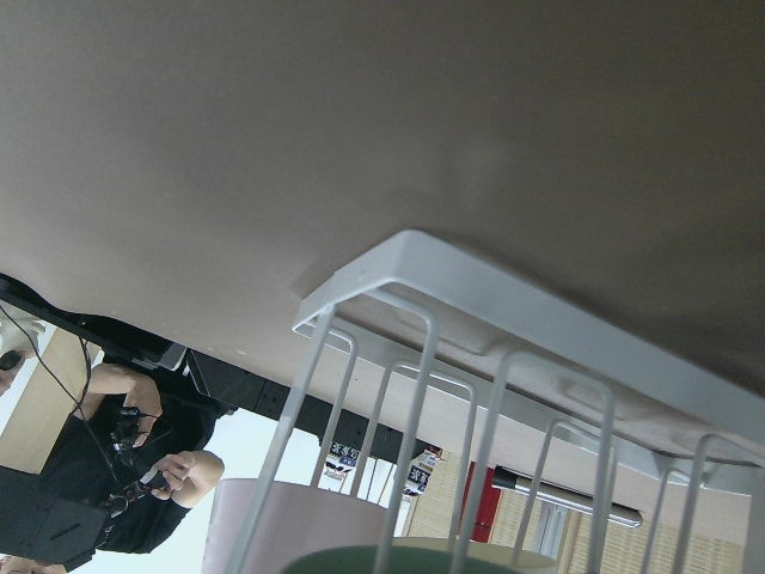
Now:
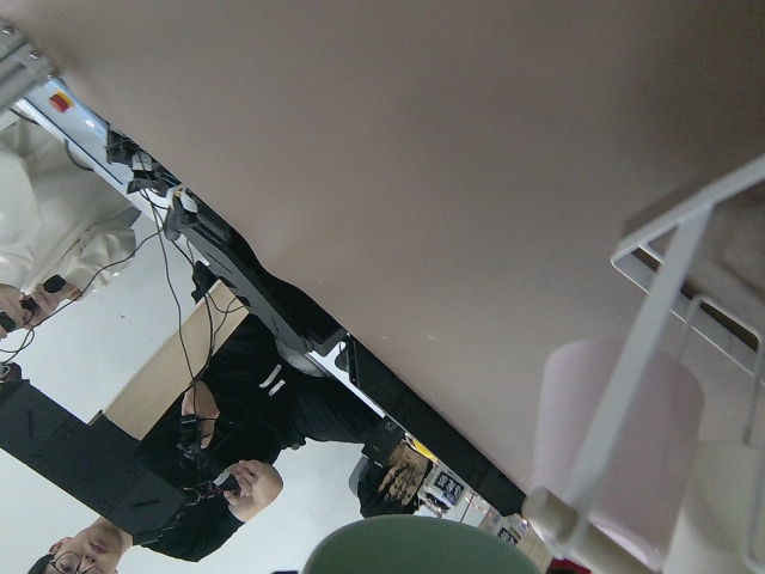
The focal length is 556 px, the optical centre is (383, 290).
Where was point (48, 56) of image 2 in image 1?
out of view
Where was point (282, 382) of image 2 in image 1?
hidden
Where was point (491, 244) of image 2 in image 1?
[201, 296]
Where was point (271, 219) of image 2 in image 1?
[18, 268]
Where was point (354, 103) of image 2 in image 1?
out of view
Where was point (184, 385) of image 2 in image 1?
[68, 408]
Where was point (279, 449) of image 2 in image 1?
[212, 423]
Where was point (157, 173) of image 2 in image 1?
out of view
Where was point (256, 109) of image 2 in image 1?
out of view
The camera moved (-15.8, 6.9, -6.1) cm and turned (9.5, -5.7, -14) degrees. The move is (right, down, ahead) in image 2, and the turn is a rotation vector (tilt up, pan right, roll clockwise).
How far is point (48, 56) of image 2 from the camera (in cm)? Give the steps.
Same point in image 1: out of view, so can't triangulate
Depth ≈ 59.2 cm
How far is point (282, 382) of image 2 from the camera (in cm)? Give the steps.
Same point in image 1: hidden, so can't triangulate
Depth ≈ 170.2 cm
